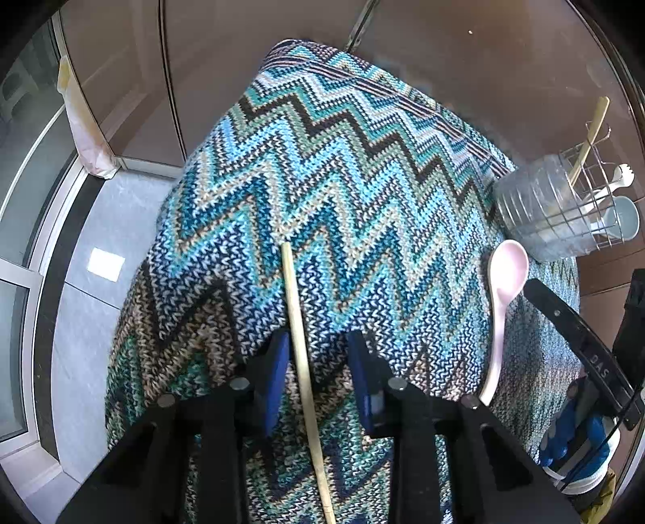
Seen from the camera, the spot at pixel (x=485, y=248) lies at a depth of 0.18 m.
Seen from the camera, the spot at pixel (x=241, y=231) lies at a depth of 0.12 m.
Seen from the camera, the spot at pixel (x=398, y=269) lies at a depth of 0.15 m.
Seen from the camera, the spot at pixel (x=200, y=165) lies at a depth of 0.12 m.
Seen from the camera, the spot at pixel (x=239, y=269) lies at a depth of 0.11 m.
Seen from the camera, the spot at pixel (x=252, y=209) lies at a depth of 0.12 m.
